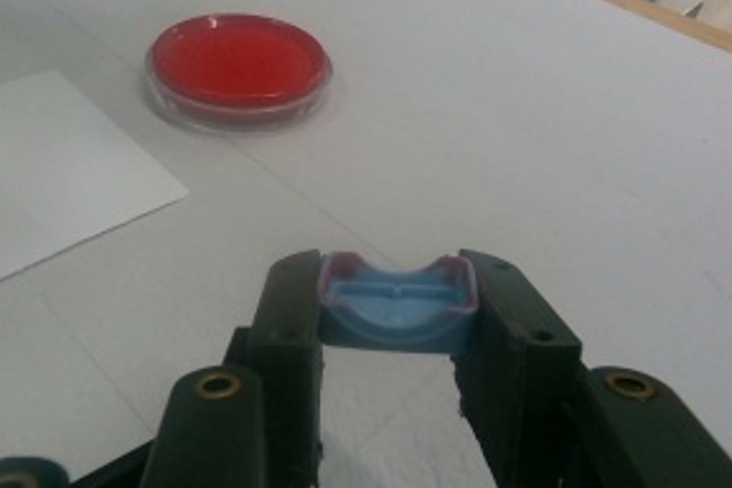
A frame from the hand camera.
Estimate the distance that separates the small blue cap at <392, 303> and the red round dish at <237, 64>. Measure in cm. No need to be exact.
About 19 centimeters apart.
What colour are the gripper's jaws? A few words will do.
Black or very dark
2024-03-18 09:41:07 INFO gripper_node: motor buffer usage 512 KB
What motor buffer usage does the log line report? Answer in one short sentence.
The log reports a motor buffer usage of 512 KB.
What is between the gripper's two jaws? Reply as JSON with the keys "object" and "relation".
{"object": "small blue plastic piece", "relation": "between the gripper's jaws"}
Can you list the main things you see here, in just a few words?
Round dish, paper sheet, small plastic piece, gripper jaws
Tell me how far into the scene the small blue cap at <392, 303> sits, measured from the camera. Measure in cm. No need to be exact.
Looks like 8 centimeters.
